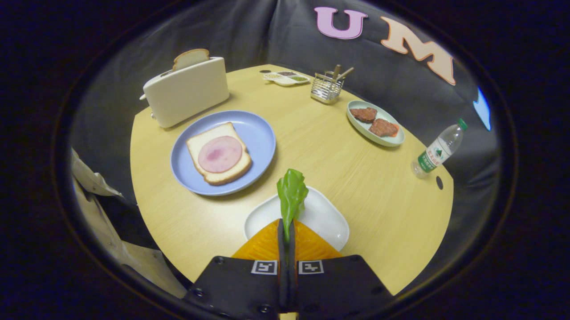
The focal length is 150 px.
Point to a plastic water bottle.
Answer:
(438,149)

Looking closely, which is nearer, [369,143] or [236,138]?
[236,138]

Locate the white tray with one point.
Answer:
(327, 218)

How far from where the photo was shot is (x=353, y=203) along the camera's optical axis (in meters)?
0.242

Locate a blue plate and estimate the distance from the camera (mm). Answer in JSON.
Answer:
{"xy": [258, 133], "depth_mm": 286}

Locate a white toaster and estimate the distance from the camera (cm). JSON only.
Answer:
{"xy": [187, 91], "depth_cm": 23.4}

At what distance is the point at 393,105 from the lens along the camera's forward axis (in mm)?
458

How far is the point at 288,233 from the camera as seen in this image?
116 mm

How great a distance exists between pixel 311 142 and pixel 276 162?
0.316 ft

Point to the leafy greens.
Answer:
(291,193)

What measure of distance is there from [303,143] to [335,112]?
0.185 meters

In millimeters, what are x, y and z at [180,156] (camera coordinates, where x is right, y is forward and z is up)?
(-211, 228, 21)

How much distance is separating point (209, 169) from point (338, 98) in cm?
47.8

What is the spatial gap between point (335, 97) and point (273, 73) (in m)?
0.318

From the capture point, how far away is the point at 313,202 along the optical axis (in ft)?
0.697

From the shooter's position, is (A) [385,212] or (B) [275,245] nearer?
(B) [275,245]

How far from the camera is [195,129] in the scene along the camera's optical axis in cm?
26.0

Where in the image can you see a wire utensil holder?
(326,88)

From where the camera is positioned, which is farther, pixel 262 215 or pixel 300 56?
pixel 300 56

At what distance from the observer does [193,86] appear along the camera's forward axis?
23.8cm

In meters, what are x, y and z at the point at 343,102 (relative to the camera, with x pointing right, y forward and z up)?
(0.189, 0.436, 0.250)

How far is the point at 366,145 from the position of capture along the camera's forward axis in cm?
32.9

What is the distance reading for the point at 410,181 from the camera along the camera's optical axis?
10.84 inches
